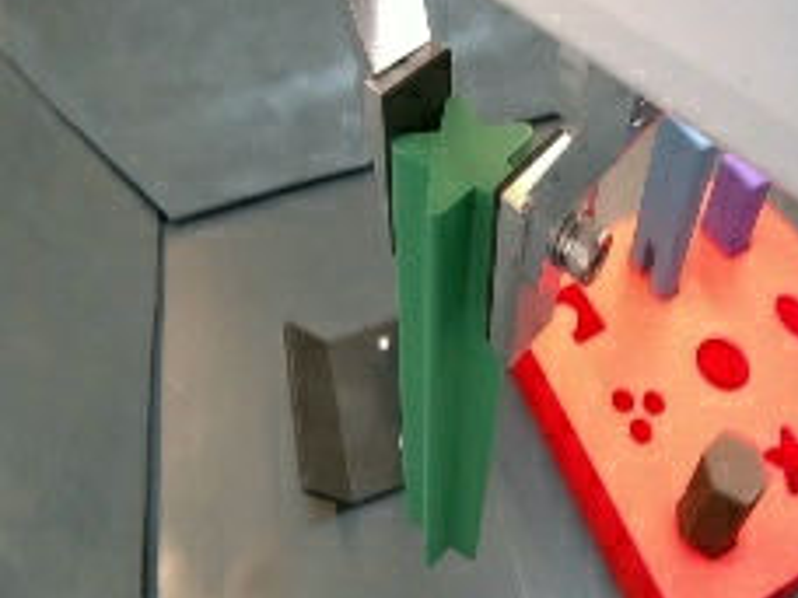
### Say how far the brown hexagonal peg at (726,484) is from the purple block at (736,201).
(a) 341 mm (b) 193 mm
b

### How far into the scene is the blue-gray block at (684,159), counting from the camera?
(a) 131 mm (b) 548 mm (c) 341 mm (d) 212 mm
c

